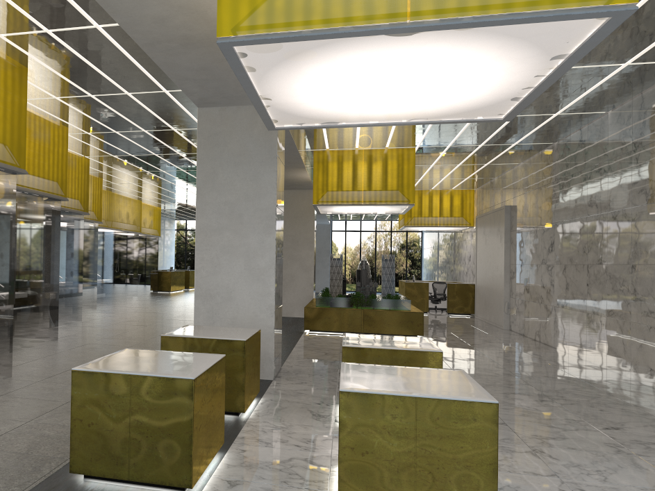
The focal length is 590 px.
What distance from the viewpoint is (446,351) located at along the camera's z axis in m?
17.0

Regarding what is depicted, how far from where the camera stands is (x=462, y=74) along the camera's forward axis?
6.31 metres

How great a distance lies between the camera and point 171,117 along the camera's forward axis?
1460cm

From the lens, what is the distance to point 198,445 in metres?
5.69

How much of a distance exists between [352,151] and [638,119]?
7.66 meters

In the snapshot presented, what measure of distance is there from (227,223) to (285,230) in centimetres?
1379

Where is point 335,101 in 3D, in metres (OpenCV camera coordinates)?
(0.08, -1.66, 7.11)

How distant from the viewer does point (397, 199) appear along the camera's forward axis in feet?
63.8

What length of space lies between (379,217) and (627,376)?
111 feet

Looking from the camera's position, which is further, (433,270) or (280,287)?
(433,270)

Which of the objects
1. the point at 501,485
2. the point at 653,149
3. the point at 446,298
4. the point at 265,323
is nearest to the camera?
the point at 501,485

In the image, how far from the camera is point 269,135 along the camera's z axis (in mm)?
11666

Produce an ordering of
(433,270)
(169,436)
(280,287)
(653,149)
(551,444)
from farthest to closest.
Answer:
1. (433,270)
2. (653,149)
3. (280,287)
4. (551,444)
5. (169,436)

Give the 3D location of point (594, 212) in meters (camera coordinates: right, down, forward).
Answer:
(6.24, -0.78, 16.38)

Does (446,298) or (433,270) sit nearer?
(446,298)

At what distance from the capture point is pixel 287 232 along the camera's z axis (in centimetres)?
2542

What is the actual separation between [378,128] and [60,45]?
30.4ft

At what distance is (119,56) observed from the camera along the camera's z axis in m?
10.1

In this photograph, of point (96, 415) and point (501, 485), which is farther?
point (501, 485)

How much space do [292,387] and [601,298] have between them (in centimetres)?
852

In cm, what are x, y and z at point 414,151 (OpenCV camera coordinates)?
(256, -290, 1946)

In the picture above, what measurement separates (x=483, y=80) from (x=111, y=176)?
69.2ft

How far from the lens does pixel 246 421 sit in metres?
8.40
